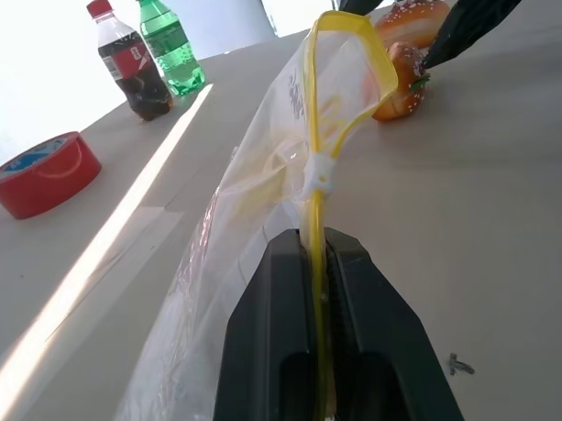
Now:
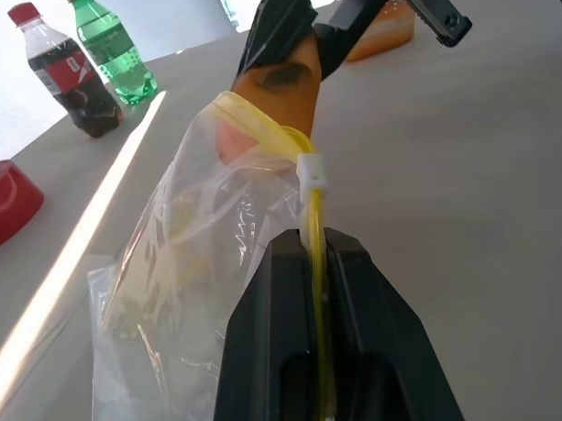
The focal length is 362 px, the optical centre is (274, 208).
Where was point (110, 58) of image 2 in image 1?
[167, 50]
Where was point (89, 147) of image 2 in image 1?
[141, 128]
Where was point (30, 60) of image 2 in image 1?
[100, 48]
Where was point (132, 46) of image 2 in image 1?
[186, 42]
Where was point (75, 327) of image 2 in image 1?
[129, 260]
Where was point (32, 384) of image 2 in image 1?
[93, 298]
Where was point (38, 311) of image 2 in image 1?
[98, 249]
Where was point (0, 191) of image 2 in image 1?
[67, 156]
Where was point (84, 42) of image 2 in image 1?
[145, 36]
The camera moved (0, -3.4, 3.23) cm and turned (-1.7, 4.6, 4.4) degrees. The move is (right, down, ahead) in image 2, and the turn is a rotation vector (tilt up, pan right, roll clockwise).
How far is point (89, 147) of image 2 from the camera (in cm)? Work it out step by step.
Same point in image 1: (141, 128)
Lens distortion: small
With the camera's turn undone = (141, 128) rotated by (1.7, -4.6, -4.4) degrees = (99, 126)
Parallax in y = 126 − 147 = -21 px
Pixels from centre = 126 − 208 = -82 px
Depth = (focal length × move down − pixels from centre × move ahead) ÷ parallax = (362 × (-3.4) − (-82) × 3.23) ÷ (-21) = (-1230.8 − (-264.86)) ÷ (-21) = -965.94 ÷ (-21) = 46.0 cm
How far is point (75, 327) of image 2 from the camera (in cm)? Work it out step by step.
Same point in image 1: (129, 260)
Lens distortion: small
With the camera's turn undone = (129, 260) rotated by (1.7, -4.6, -4.4) degrees = (99, 263)
Parallax in y = 263 − 327 = -64 px
Pixels from centre = 263 − 208 = 55 px
Depth = (focal length × move down − pixels from centre × move ahead) ÷ parallax = (362 × (-3.4) − 55 × 3.23) ÷ (-64) = (-1230.8 − 177.65) ÷ (-64) = -1408.45 ÷ (-64) = 22.0 cm
